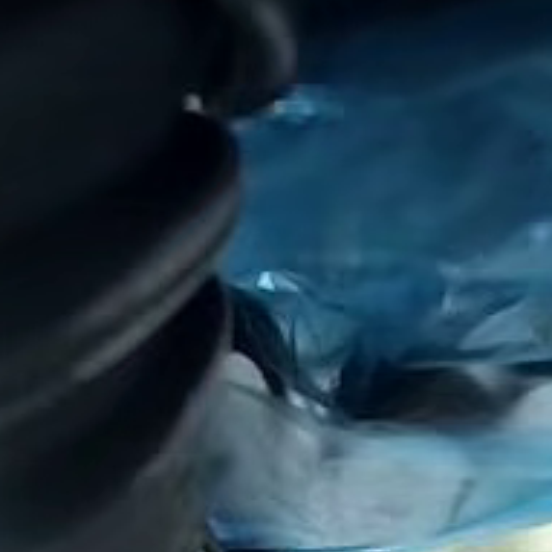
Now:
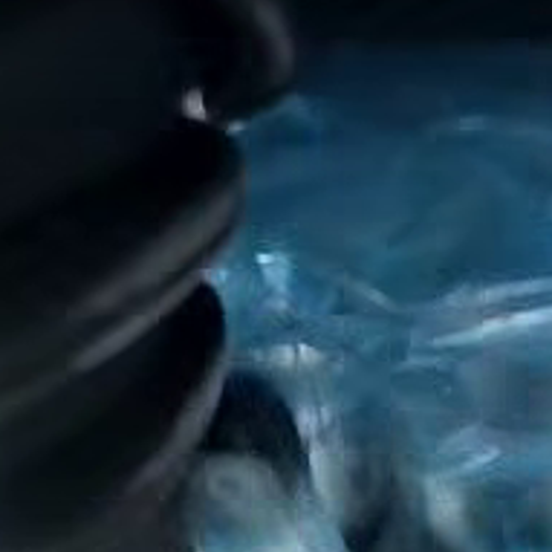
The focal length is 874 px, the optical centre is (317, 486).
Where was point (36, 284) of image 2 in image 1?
moved
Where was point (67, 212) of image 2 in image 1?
moved
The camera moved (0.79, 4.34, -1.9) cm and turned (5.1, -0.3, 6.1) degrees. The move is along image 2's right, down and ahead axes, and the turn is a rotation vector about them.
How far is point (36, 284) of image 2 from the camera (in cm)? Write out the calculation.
In image 1: it moved, so can't triangulate
Depth by eye ≈ 15.6 cm
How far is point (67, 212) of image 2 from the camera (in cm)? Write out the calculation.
In image 1: it moved, so can't triangulate
Depth by eye ≈ 15.5 cm
